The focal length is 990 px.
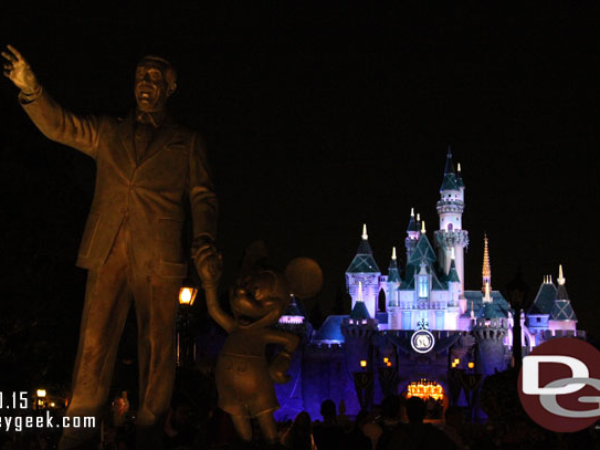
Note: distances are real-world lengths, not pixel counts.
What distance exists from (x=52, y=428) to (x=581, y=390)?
4.84 metres

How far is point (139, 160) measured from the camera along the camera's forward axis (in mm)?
7345

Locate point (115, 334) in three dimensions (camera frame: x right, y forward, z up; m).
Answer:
(-1.36, 7.23, -0.81)

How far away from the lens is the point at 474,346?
6985cm

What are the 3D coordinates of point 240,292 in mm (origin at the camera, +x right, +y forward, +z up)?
(-446, 7350, -503)

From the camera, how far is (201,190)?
7460 millimetres

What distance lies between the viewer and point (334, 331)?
245 feet

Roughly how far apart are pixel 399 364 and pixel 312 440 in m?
61.7

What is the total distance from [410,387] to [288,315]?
432 inches

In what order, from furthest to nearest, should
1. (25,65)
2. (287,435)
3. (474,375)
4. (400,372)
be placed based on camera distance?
(400,372) > (474,375) > (287,435) > (25,65)

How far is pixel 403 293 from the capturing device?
76.1 meters

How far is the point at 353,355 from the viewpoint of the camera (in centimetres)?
6980

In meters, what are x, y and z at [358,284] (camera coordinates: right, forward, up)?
(4.59, 77.38, -4.68)

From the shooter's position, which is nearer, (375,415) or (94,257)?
(94,257)

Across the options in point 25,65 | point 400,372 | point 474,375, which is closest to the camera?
point 25,65

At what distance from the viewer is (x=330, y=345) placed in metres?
71.3

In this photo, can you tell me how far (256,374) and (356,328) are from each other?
63670 mm

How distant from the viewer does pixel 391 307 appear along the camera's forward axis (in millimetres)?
76536

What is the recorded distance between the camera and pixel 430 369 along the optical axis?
226 ft

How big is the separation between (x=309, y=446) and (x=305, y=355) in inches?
2480

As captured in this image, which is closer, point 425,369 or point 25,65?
point 25,65

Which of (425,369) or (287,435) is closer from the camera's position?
(287,435)

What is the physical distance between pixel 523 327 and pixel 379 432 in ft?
223
